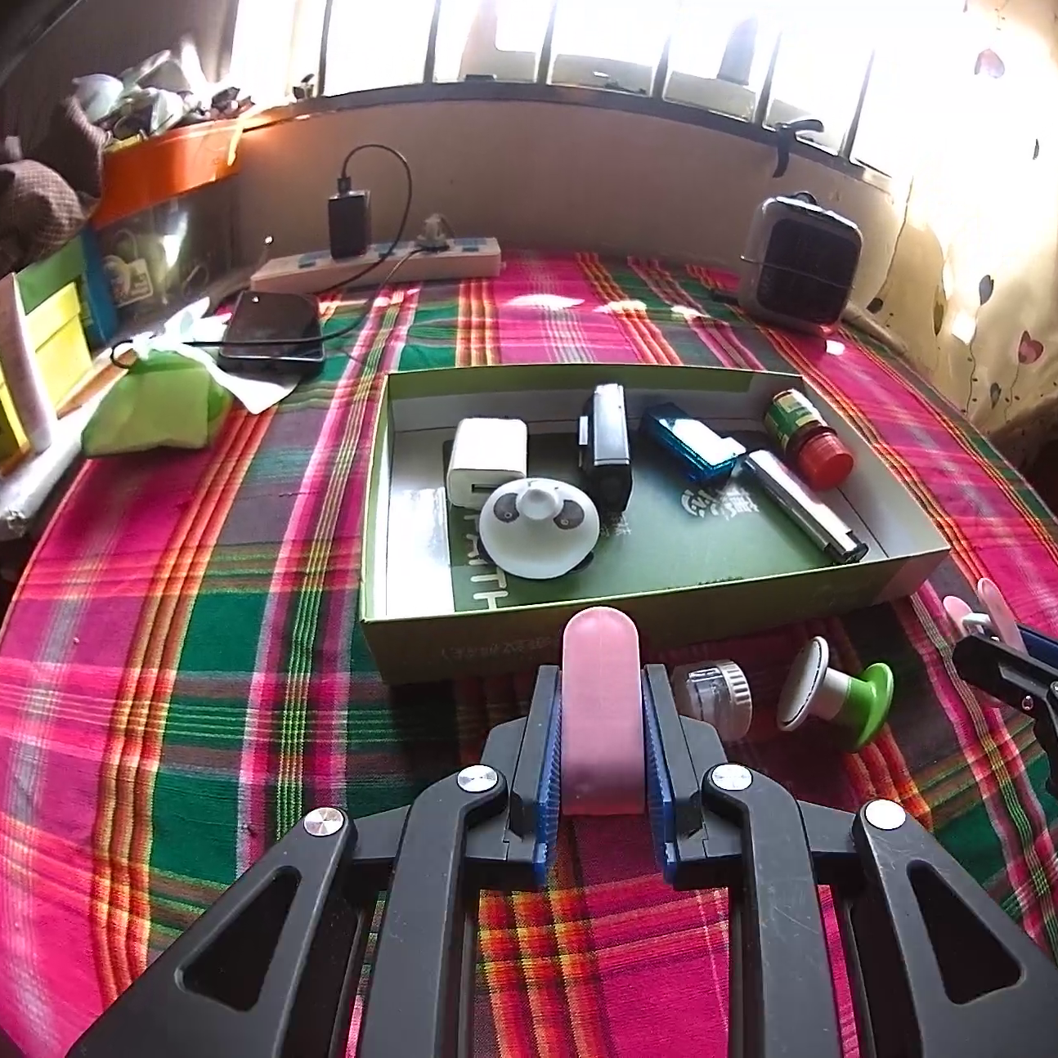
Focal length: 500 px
Scanning this photo from bottom to top, which of the white charger or the pink rounded block at pixel (599,643) do you reach last?
The white charger.
Sweeping your eyes across from the left edge, would the green shallow box at pixel (695,561) be seen after or before the midpoint?
After.
